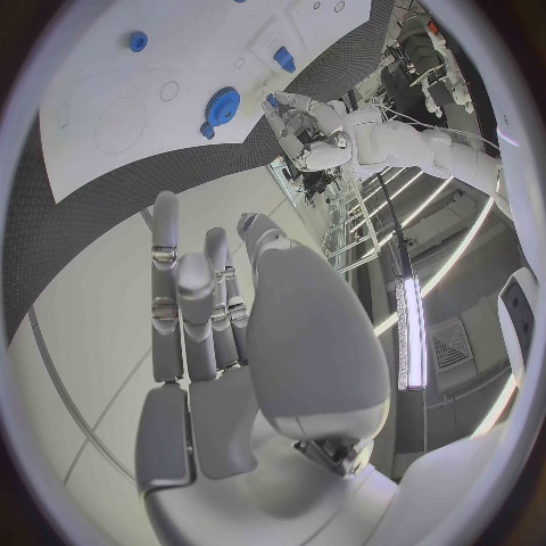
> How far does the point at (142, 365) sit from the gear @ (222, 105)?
1184 mm.
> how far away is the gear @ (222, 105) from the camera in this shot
177 mm.
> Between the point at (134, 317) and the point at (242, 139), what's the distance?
1041 mm.
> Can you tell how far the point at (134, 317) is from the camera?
754 mm.
